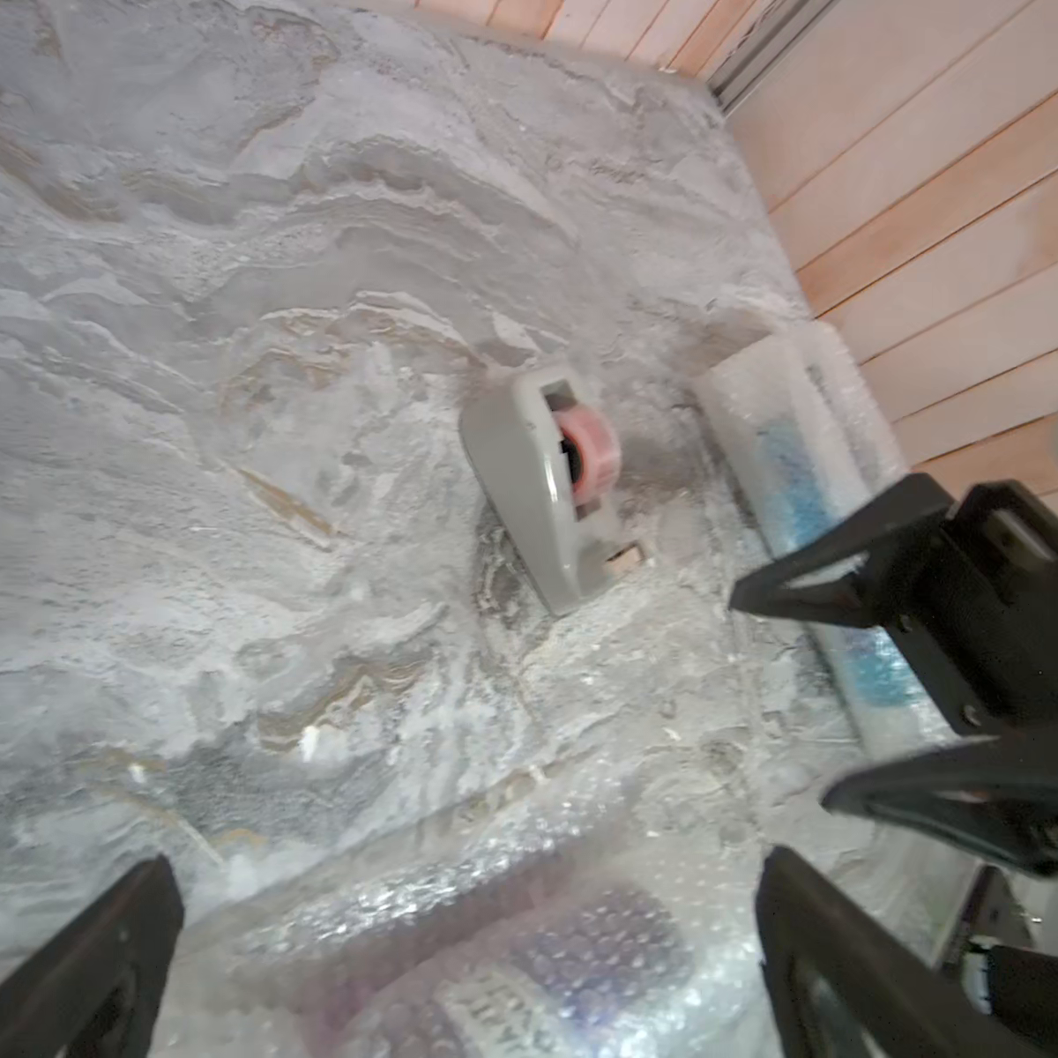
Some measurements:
[request] What is the real-world size of the grey tape dispenser at (541, 494) at its longest? Tell me briefly.
[reply] 111 millimeters, roughly.
[request] Let's figure out how wide the grey tape dispenser at (541, 494) is. Tell me briefly.
[reply] Looks like 70 millimeters.
